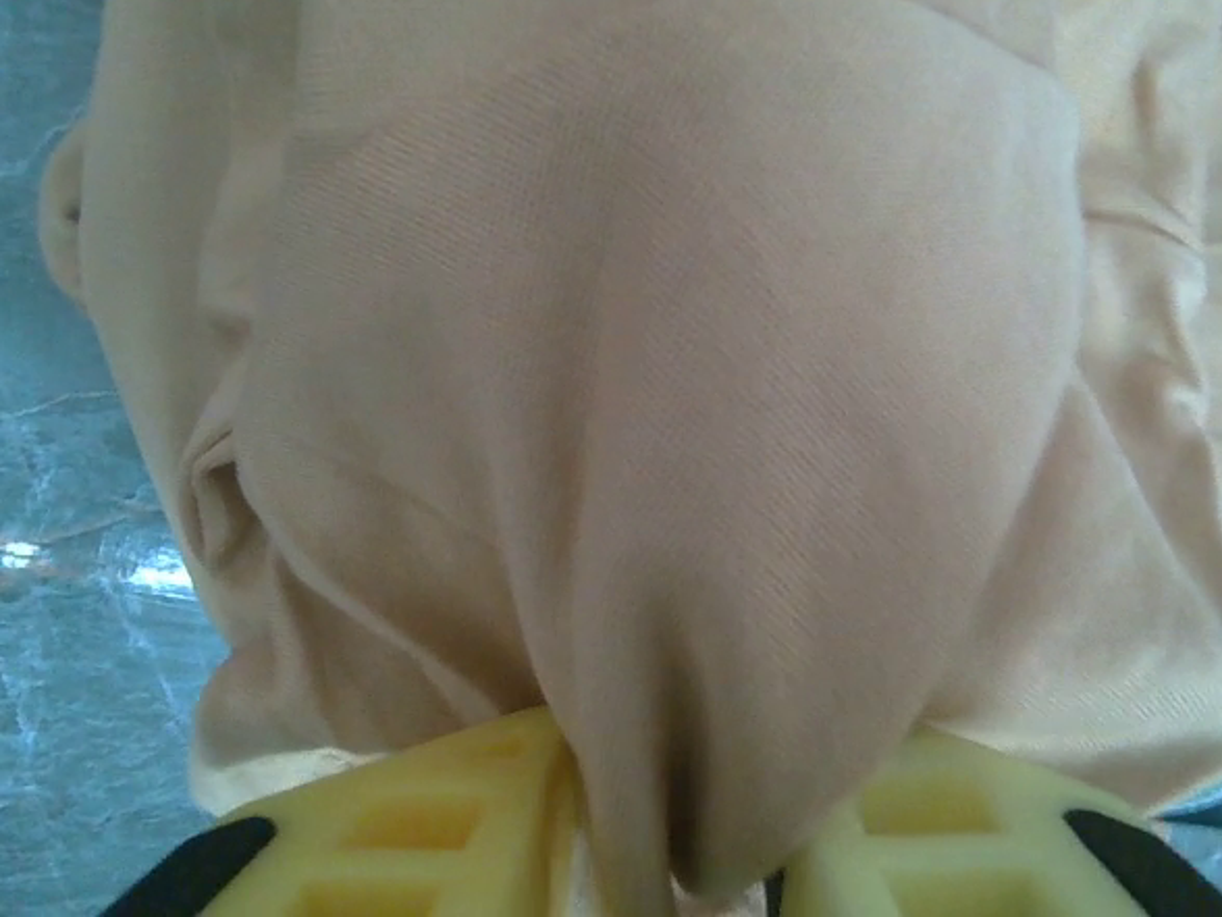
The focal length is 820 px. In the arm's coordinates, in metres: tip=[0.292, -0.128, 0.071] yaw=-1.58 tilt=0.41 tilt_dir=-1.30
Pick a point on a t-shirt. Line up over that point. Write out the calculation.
T-shirt: at (666, 335)
Spot straight below the gripper: (665, 722)
Gap right in the picture ≈ -0.002 m
Gap up in the picture ≈ 0.048 m
Picture right, in the arm's axes = (cos(yaw), sin(yaw)) = (cos(-1.58), sin(-1.58)) = (-0.009, -1.000)
Picture up, in the arm's axes = (-sin(yaw), cos(yaw)) = (1.000, -0.009)
Move = gap right × picture right + gap up × picture up = -0.002 × (-0.009, -1.000) + 0.048 × (1.000, -0.009) = (0.048, 0.002) m
Target = tip + move = (0.292, -0.128) + (0.048, 0.002) = (0.340, -0.126) m
Length of the move = √(0.048² + 0.002²) = 0.048 m
Already lined up (within 0.02 m)? 0.048 ≥ 0.02, so no
